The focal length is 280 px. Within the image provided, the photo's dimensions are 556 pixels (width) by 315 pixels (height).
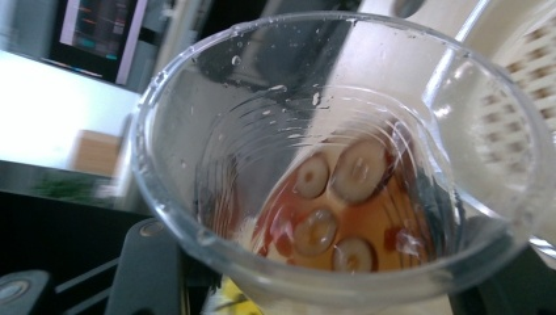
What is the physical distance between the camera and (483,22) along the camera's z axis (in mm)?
160

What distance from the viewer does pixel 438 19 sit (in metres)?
0.32

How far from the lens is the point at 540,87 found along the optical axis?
0.483 feet

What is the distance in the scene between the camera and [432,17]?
0.32 metres

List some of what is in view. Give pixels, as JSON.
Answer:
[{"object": "clear plastic cup", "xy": [328, 163]}]

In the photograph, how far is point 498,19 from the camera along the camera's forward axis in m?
0.16

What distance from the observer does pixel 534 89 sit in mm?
149

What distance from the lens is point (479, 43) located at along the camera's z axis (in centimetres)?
16.4
